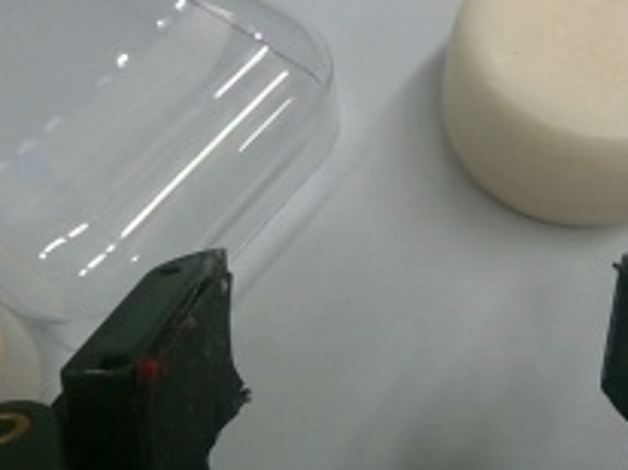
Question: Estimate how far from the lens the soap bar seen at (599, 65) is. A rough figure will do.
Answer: 13 centimeters

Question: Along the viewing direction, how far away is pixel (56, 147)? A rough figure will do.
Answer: 18 centimeters

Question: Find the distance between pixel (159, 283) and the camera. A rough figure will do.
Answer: 9 centimeters

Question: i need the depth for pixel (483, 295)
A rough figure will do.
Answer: 15 centimeters

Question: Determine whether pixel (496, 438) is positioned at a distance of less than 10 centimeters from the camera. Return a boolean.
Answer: false

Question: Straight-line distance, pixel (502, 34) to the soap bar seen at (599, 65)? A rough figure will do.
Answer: 2 centimeters

